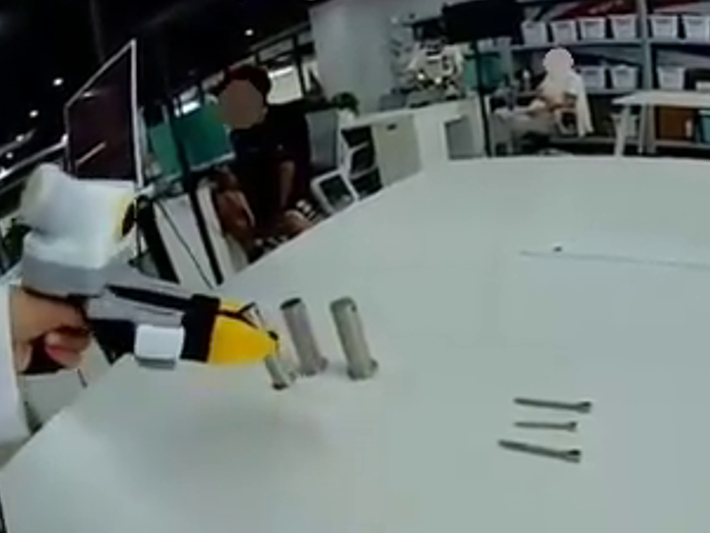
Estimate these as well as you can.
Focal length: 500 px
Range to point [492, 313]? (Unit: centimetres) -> Around 44.1 centimetres.
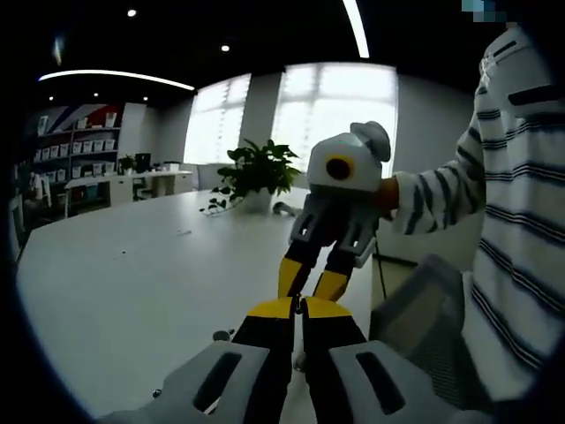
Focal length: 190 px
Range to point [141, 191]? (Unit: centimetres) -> Around 306.2 centimetres.
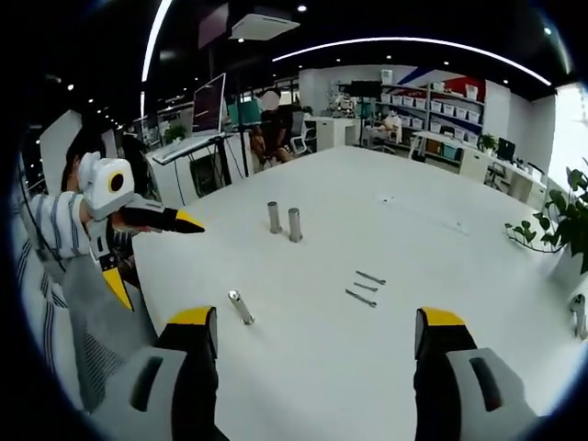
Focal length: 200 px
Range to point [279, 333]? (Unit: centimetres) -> Around 22.2 centimetres.
